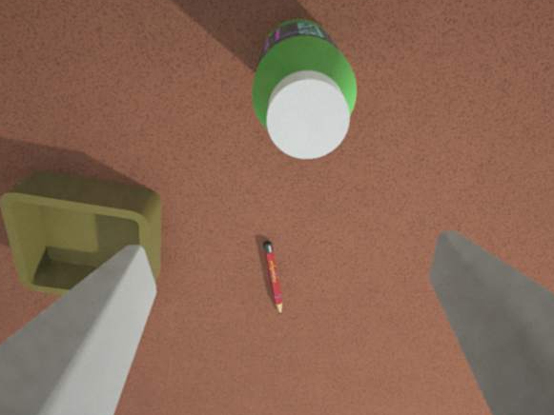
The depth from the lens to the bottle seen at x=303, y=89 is 12.6 cm.
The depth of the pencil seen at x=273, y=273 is 30.7 cm.
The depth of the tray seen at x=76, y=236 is 29.3 cm.
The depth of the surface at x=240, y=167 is 26.0 cm.
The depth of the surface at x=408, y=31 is 20.9 cm.
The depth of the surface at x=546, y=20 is 20.4 cm.
